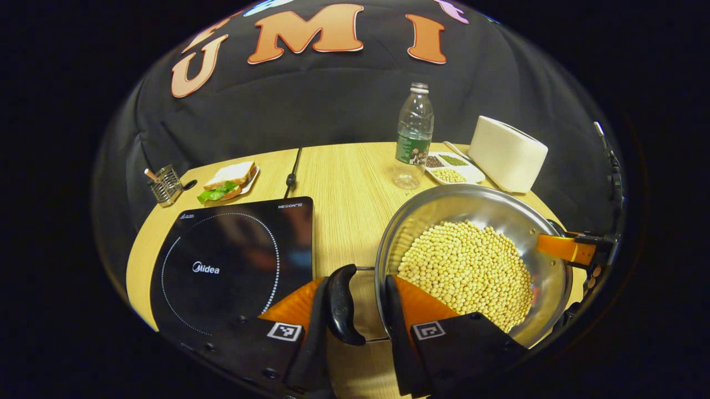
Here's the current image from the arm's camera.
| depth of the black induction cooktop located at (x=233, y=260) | 15.4 cm |
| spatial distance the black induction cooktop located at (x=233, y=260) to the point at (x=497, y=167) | 54.3 cm |
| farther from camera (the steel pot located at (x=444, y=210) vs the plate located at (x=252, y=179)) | The plate |
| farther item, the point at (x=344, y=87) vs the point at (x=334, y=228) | The point at (x=344, y=87) |
